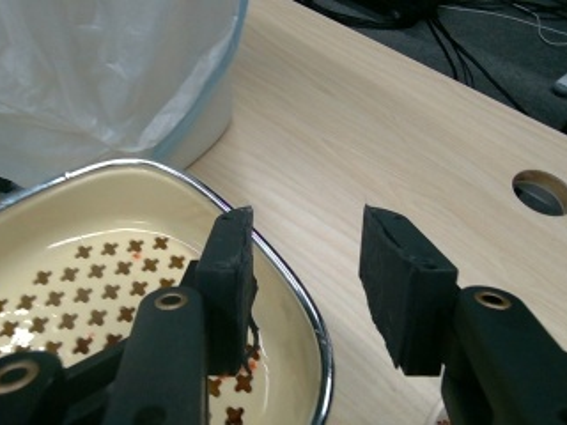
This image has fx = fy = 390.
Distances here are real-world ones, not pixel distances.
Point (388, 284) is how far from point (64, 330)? Around 12.7cm
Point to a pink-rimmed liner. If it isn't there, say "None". None
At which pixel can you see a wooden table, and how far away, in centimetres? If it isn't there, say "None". (394, 133), 36.3cm
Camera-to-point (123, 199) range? Around 16.6cm
